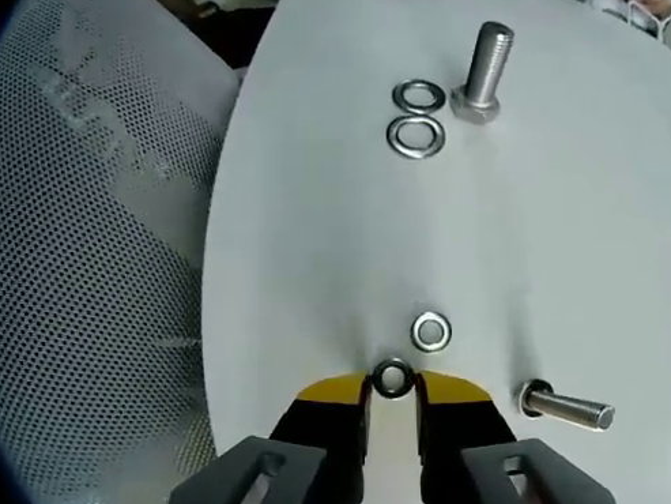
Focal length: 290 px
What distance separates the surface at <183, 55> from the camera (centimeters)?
16.7 cm from the camera.
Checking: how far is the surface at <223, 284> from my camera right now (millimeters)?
The depth is 153 mm.
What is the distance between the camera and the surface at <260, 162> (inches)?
It's 6.9 in away.
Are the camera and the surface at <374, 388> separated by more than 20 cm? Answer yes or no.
no
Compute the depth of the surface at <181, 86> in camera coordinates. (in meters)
Somewhere near 0.175 m.
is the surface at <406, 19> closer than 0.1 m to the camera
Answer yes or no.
no
